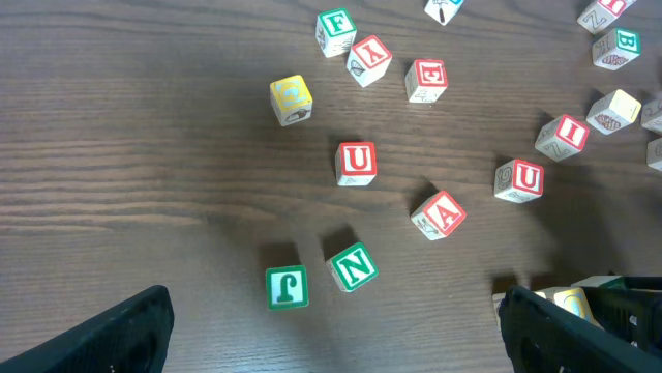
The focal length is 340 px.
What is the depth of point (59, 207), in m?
0.272
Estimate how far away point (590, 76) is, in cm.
39.2
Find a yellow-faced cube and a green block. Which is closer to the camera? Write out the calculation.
Yellow-faced cube: pixel (291, 93), depth ≈ 29.6 cm
Green block: pixel (286, 278), depth ≈ 25.3 cm
Depths: 25.3 < 29.6
Closer to the camera: green block
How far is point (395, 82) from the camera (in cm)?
35.1
